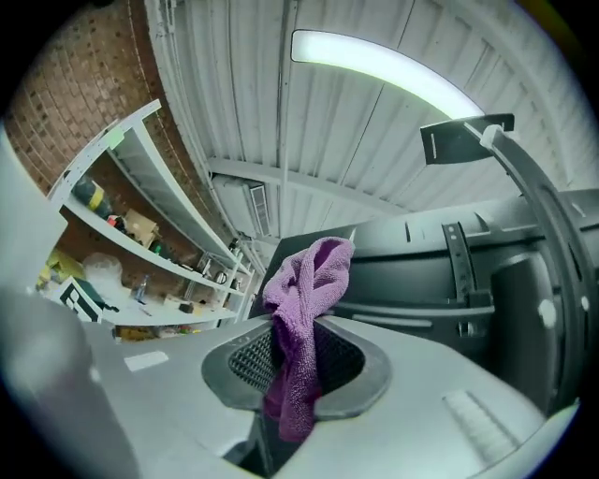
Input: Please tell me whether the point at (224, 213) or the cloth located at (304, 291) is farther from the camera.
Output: The point at (224, 213) is further away.
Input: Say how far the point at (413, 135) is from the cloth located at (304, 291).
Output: approx 1.62 m
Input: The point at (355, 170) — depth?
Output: Estimated at 1.43 m.
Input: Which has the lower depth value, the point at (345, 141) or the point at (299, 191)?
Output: Closer: the point at (345, 141)
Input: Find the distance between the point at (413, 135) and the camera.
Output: 0.89 m from the camera.
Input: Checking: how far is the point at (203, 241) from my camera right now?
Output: I'd estimate 1.55 m.
